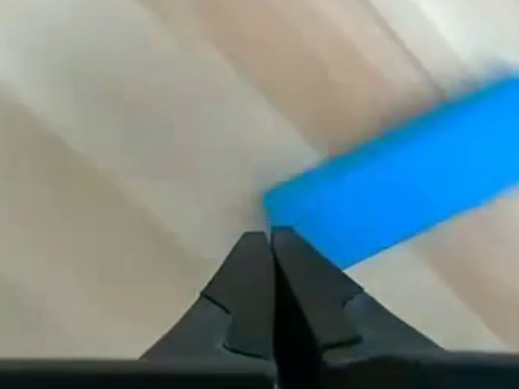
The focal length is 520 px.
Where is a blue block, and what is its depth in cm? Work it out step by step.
Position in the image: (422, 175)
Opposite edges: (399, 130), (442, 220)
Size in pixels = √((442 − 399)² + (220 − 130)²) = 100 px
Real size ≈ 2.6 cm
Depth = focal length × real size / size in pixels = 520 × 2.6 / 100 = 13.5 cm
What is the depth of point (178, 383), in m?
0.034
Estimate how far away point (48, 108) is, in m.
0.128
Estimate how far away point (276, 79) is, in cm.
13.1
